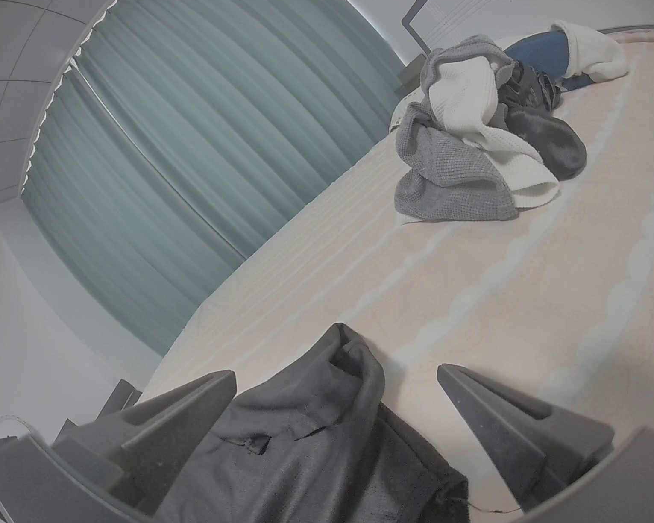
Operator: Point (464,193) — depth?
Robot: 172mm
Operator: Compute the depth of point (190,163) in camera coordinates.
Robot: 1270mm
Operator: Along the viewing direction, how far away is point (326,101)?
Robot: 1188mm
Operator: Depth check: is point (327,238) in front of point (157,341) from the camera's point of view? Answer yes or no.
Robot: yes
